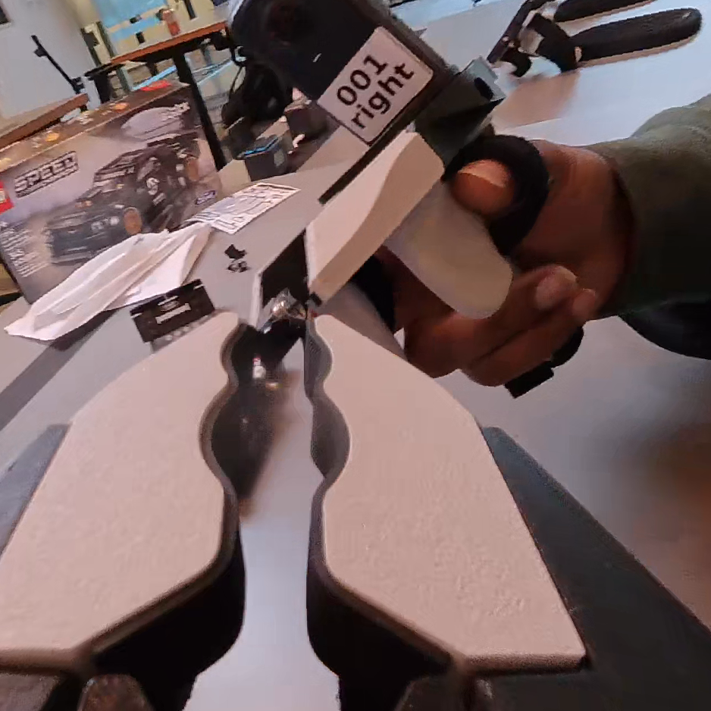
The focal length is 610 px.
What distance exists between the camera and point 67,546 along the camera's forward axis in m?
0.07

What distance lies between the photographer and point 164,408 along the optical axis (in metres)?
0.09

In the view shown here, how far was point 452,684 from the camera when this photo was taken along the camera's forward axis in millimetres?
62

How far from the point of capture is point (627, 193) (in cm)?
26.3

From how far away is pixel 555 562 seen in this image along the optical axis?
0.08 m

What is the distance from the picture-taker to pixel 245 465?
0.34 m

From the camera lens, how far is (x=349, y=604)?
0.07 m

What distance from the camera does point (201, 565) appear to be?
2.73 inches
